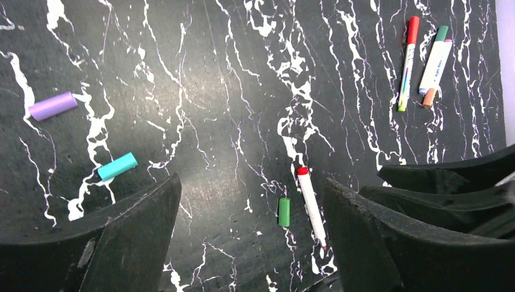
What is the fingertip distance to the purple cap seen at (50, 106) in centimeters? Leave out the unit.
16.9

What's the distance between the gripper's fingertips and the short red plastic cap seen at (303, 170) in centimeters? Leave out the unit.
17.0

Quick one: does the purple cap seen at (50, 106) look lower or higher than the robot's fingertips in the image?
higher

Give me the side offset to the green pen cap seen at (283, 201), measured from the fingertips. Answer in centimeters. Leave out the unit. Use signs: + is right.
+3.6

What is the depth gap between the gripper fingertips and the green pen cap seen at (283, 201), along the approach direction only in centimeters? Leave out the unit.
6.6

